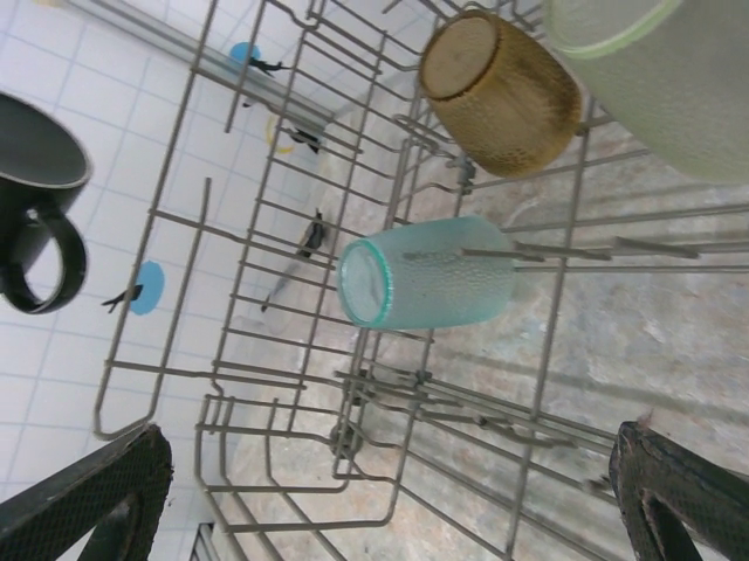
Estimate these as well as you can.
length estimate for the blue cup @ (427, 286): 4.5 inches
the blue cup @ (427, 286) depth estimate: 10.6 inches
gripper opening for the blue cup @ (427, 286): 2.6 inches
